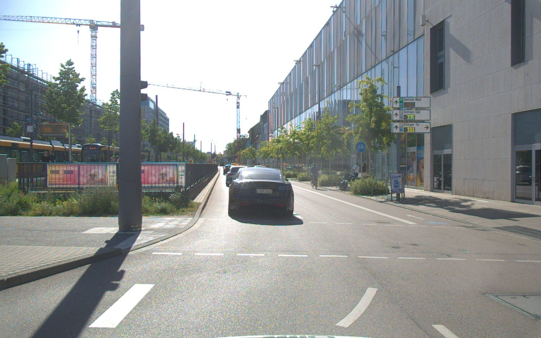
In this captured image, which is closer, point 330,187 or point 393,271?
point 393,271

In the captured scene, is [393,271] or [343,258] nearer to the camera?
[393,271]

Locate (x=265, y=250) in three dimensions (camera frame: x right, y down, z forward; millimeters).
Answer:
(-177, 1457, 8235)

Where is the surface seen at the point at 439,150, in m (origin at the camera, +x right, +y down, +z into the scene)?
(9.23, -0.82, 25.54)

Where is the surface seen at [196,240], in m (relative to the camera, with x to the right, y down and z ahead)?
(-1.53, 1.38, 8.89)

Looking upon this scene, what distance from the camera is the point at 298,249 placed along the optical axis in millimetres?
8437

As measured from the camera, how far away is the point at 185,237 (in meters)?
9.26

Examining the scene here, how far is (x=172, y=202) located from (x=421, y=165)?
1814 centimetres

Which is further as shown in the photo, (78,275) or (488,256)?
(488,256)

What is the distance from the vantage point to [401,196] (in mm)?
23737

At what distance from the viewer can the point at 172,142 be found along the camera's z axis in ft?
242

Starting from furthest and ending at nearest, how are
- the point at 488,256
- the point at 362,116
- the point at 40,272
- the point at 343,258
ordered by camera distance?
the point at 362,116, the point at 488,256, the point at 343,258, the point at 40,272

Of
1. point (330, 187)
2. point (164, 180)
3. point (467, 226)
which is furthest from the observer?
point (330, 187)

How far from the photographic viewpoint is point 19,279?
220 inches

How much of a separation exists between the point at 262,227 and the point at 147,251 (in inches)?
149

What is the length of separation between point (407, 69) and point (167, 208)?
2153cm

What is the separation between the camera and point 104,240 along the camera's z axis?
868 centimetres

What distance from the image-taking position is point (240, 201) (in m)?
12.4

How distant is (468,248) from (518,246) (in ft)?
4.88

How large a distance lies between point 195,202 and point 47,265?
10040 millimetres

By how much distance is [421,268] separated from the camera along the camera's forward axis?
23.0 ft

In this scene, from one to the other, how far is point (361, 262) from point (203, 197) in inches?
527

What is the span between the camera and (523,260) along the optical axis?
7.96 meters
